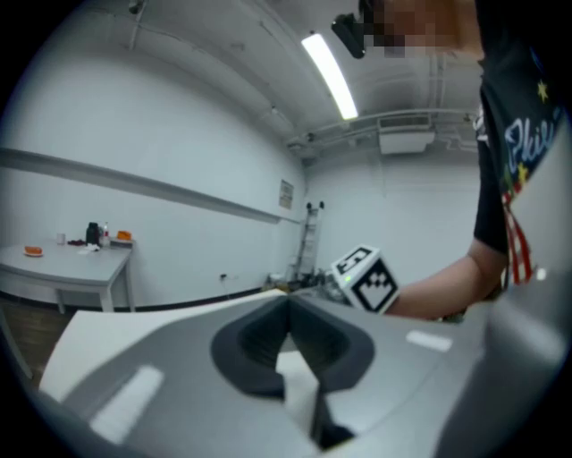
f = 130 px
Is point (292, 287) or is point (297, 256) the farther one from the camera?
Answer:
Point (297, 256).
Which is the more faraway one, point (206, 167) or point (371, 216)?
Answer:
Point (371, 216).
From point (399, 188), how far is point (371, 216)?
Answer:
0.80 m.
If I'm looking through this camera, how far away is point (354, 135)?
Answer:
2.19 m.
